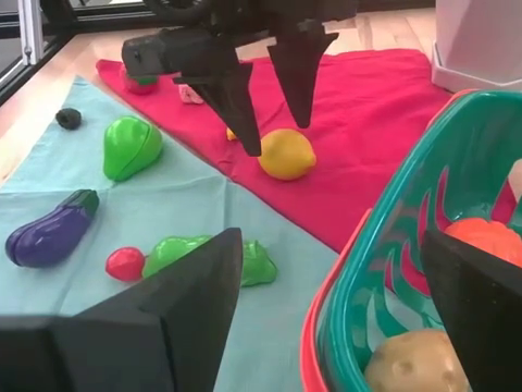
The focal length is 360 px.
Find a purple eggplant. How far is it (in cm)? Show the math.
Position in the image: (42, 241)
Opposite edges: (46, 215), (70, 253)
Span in pixels = sqrt((70 - 46)^2 + (253 - 215)^2) = 45 px
Actual span: about 3.3 cm
Depth = focal length * actual span / span in pixels = 360 * 3.3 / 45 = 26.4 cm
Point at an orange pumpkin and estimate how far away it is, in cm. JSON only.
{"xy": [485, 234], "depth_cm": 22.3}
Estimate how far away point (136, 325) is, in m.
0.055
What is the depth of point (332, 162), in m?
0.324
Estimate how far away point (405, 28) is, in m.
0.510
